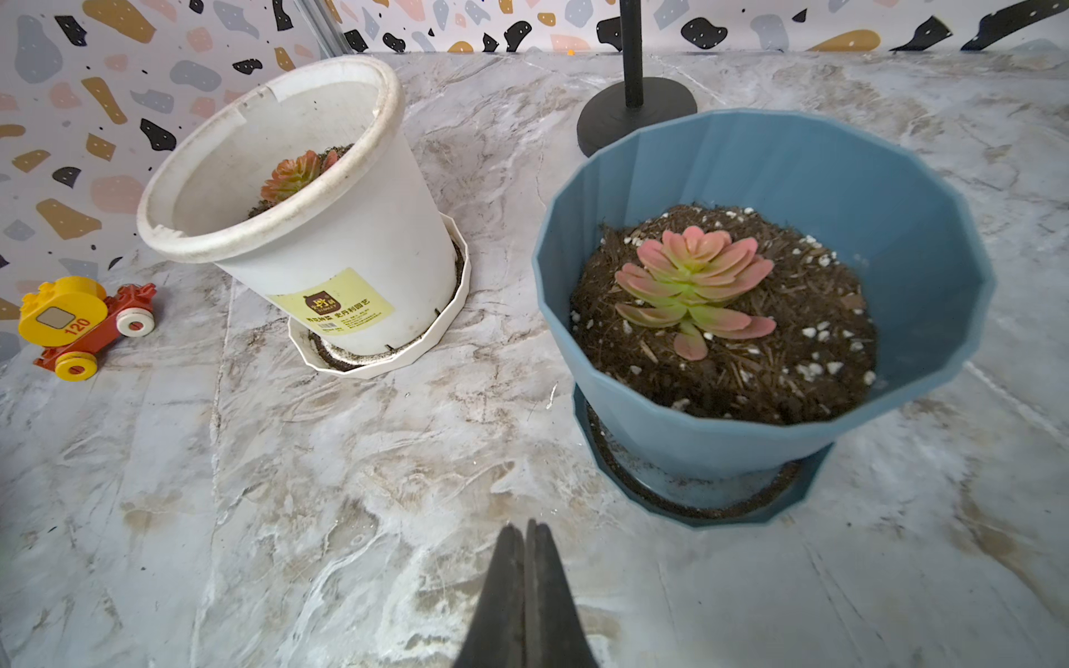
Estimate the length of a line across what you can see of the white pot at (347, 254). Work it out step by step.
Actual size: about 17.1 cm
Edges: (248, 93), (329, 340)
Size in the image = sqrt((329 - 248)^2 + (340 - 93)^2) = 260 px
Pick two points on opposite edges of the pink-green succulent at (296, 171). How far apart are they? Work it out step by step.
Actual size: about 4.5 cm
Edges: (261, 196), (319, 155)
Size in the image = sqrt((319 - 261)^2 + (196 - 155)^2) = 71 px
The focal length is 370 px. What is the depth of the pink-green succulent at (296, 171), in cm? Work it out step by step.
Depth = focal length * actual size / size in the image = 370 * 4.5 / 71 = 23.5 cm
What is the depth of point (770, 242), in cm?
17.0
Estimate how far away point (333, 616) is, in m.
0.217
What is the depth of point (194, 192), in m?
0.243
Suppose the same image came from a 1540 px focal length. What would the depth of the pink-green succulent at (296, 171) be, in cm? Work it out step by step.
Depth = focal length * actual size / size in the image = 1540 * 4.5 / 71 = 97.6 cm
